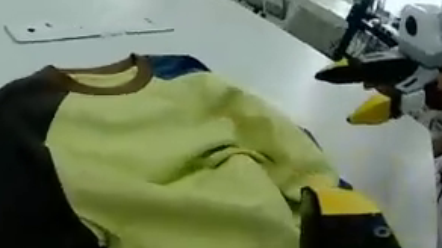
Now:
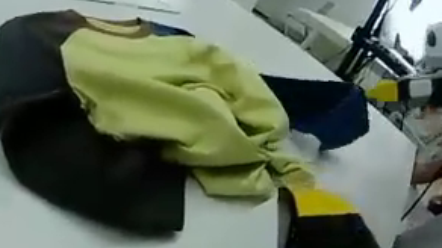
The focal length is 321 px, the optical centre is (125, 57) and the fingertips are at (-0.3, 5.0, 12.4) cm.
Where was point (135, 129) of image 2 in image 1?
out of view
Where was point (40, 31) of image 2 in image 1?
[15, 118]
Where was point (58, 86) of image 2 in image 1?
[64, 229]
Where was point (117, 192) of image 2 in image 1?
out of view
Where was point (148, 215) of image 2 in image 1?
out of view
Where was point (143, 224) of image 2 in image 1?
out of view
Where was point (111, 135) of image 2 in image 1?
out of view
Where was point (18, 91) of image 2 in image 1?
[12, 247]
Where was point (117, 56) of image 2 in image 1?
[122, 132]
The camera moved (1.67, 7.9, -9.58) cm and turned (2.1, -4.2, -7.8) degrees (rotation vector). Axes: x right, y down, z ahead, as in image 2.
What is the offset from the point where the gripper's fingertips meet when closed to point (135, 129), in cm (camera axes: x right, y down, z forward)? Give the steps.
In image 1: out of view, so can't triangulate
Depth by eye ≈ 24.7 cm
Right of the camera = (x - centre x) · depth / focal length = (135 - 125) · 24.7 / 321 = 0.8 cm
Down from the camera = (y - centre y) · depth / focal length = (129 - 57) · 24.7 / 321 = 5.5 cm
Offset = (right, down, depth) - fingertips = (0.8, 5.5, 24.7) - (-0.3, 5.0, 12.4) = (1.1, 0.5, 12.3) cm
If I closed now, would that point be between the fingertips? no
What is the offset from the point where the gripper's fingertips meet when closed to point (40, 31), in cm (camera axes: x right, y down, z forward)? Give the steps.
In image 1: (15, 118)
Lens distortion: small
Corrected for the turn = (15, 118) rotated by (-2.1, 4.2, 7.8) degrees = (32, 115)
Shift in y = 115 - 31 = 84 px
Pixels from centre = 115 - 57 = 58 px
Depth = (focal length · move down - pixels from centre · move ahead) / shift = (321 · 7.9 - 58 · (-9.58)) / 84 = (2535.9 - (-555.64)) / 84 = 3091.54 / 84 = 36.8 cm
Right of the camera ≈ -10.0 cm
Down from the camera ≈ -3.2 cm
Offset = (right, down, depth) - fingertips = (-10.0, -3.2, 36.8) - (-0.3, 5.0, 12.4) = (-9.7, -8.2, 24.4) cm
If I closed now, would that point be between the fingertips? no
